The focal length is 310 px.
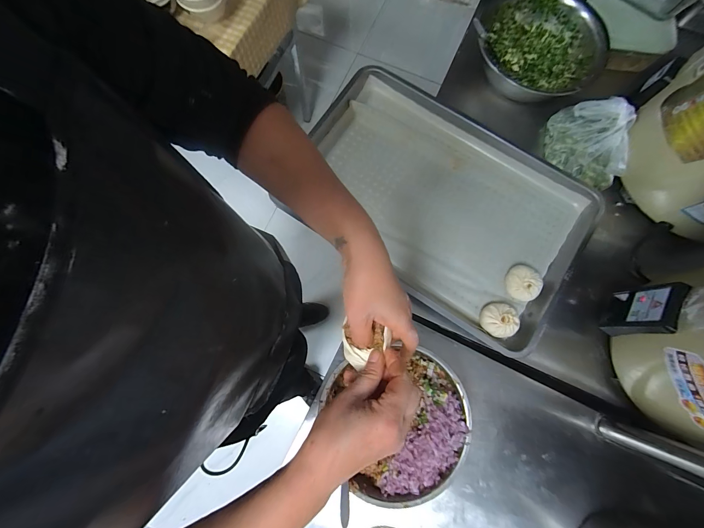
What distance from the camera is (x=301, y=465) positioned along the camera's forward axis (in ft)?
0.878

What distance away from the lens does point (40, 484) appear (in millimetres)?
159

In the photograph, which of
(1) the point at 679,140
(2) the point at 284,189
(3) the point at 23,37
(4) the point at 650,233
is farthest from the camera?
(4) the point at 650,233

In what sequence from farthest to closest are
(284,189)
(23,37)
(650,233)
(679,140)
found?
(650,233) > (679,140) > (284,189) > (23,37)

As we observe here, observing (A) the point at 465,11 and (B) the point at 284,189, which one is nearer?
(B) the point at 284,189

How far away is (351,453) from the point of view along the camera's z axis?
268 mm

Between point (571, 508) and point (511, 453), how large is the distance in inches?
5.34

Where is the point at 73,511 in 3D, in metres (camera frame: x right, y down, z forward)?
(-0.158, 0.140, 0.173)

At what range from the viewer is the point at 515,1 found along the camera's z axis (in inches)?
27.47

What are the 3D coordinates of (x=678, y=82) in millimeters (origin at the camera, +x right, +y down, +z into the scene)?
(587, -328, 556)

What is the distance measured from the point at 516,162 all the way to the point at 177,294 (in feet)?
2.330

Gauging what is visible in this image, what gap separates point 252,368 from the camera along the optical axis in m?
0.353

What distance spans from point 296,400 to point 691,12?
5.300 ft

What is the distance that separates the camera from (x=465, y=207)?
26.28 inches

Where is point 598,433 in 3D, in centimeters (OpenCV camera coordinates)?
(46.1, 31.7, 58.0)

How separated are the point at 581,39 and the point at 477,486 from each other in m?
0.968

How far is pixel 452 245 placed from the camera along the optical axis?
642 millimetres

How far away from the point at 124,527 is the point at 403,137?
0.719 metres

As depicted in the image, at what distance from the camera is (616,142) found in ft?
2.067

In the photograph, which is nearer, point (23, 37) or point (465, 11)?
point (23, 37)

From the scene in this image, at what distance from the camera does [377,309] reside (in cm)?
30.8

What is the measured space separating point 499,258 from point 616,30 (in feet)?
1.944
